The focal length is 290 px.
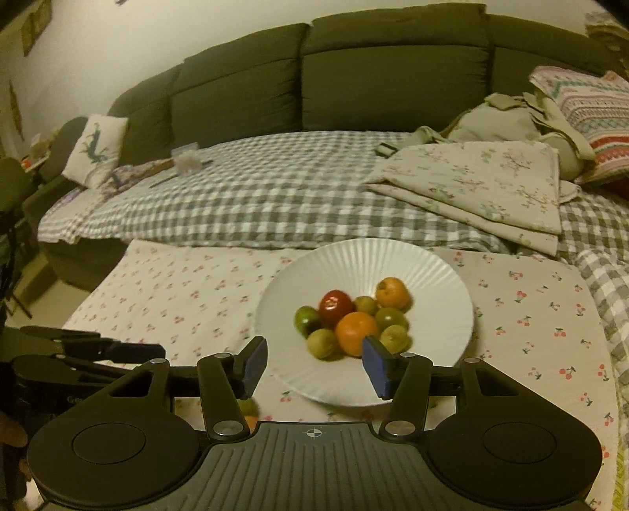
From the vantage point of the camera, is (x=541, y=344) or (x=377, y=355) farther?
(x=541, y=344)

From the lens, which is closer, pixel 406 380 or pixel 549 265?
pixel 406 380

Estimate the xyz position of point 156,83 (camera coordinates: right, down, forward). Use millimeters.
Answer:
(-731, -868, 996)

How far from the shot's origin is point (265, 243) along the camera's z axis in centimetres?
44.2

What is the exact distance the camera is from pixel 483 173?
1.363ft

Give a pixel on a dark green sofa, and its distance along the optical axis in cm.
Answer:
(354,78), 71.7 cm

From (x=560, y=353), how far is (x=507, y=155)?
34.8 centimetres

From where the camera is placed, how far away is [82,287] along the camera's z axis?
1032mm

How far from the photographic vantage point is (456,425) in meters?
0.05

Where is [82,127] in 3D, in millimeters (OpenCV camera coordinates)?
(-1379, -858, 1163)

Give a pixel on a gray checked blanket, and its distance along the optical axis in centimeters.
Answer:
(256, 196), 47.4 centimeters

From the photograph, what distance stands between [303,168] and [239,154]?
320mm

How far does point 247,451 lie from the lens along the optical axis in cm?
5.0

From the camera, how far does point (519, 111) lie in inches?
17.85

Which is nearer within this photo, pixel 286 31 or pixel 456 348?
pixel 456 348

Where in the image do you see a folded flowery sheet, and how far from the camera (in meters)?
(484,180), 0.406 meters

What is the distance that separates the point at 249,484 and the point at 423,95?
0.85m

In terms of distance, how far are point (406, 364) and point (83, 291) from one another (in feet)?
4.98

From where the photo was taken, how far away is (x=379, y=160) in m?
0.54

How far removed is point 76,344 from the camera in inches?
6.61
